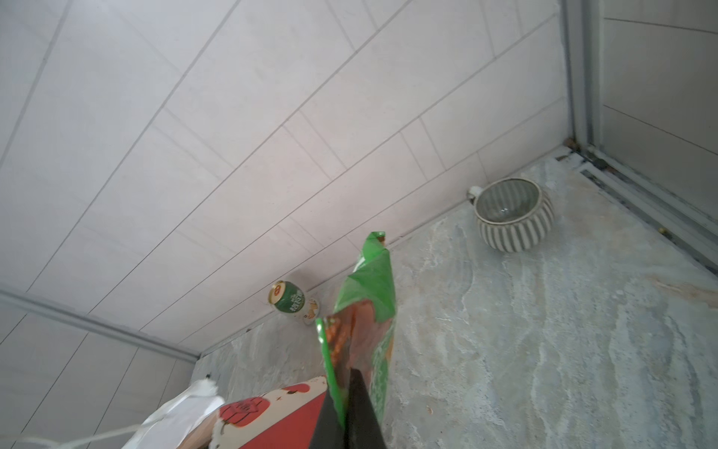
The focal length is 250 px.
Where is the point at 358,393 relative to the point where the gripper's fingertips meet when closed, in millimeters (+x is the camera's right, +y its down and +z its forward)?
(5, -6, -15)

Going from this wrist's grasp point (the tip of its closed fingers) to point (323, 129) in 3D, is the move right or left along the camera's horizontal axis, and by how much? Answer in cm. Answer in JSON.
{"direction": "left", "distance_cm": 3.8}

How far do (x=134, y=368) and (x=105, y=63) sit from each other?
2.606 ft

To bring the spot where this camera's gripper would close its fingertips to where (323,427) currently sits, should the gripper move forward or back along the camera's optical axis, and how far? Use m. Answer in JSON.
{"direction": "back", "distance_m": 0.028}

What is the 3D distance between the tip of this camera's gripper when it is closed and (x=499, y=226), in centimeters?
34.6

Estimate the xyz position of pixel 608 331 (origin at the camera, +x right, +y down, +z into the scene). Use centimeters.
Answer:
(30.3, 9.6, 28.8)

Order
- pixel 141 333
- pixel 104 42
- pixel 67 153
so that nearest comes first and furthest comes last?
pixel 104 42 < pixel 67 153 < pixel 141 333

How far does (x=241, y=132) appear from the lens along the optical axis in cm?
41.4

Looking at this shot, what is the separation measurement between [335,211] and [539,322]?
38.1 cm

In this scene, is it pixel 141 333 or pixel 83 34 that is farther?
pixel 141 333

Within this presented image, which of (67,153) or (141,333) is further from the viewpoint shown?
(141,333)

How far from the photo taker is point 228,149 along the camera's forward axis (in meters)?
0.432

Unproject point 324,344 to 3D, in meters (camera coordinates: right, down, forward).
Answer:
(-0.007, 0.030, 0.079)

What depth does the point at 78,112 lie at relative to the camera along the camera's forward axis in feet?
1.238

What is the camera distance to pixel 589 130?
41.9 centimetres

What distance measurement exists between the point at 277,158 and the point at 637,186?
56.4 cm

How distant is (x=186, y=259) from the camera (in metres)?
0.602

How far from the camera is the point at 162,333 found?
31.63 inches

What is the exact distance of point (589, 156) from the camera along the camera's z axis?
425 mm

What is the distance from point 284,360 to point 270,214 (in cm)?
32.5

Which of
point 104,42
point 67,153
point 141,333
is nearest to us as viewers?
point 104,42

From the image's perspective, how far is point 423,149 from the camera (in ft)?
1.495

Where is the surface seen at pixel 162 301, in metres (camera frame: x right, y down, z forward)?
(-0.511, 0.153, 0.698)

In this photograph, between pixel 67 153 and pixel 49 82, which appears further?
pixel 67 153

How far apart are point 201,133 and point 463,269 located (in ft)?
1.611

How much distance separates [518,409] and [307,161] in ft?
1.494

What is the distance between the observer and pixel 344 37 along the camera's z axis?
340 millimetres
